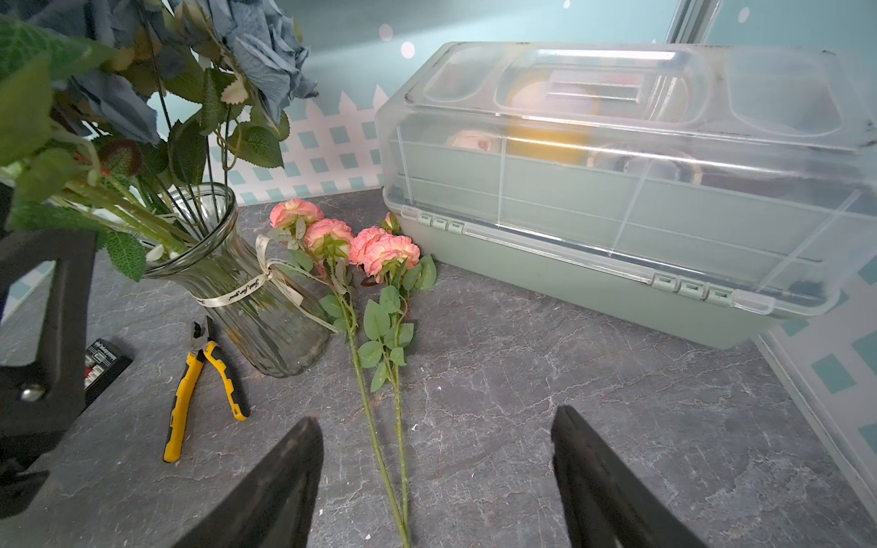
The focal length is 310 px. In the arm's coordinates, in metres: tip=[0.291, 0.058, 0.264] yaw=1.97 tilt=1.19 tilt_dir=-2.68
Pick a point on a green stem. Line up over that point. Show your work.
Green stem: at (351, 334)
Going straight down, the gripper lands at: (472, 519)
Offset right in the image ≈ -0.141 m
Offset up in the image ≈ 0.178 m
Image right, in the arm's axes = (cos(yaw), sin(yaw)) = (cos(1.97), sin(1.97)) = (-0.389, 0.921)
Image up, in the arm's axes = (-sin(yaw), cos(yaw)) = (-0.921, -0.389)
Move = offset right × image right + offset up × image up = -0.141 × (-0.389, 0.921) + 0.178 × (-0.921, -0.389) = (-0.109, -0.199) m
Goal = tip + move = (0.291, 0.058) + (-0.109, -0.199) = (0.182, -0.141) m
Length of the move = √((-0.109)² + (-0.199)²) = 0.227 m
Lined up to begin with (within 0.02 m)? 0.227 ≥ 0.02, so no
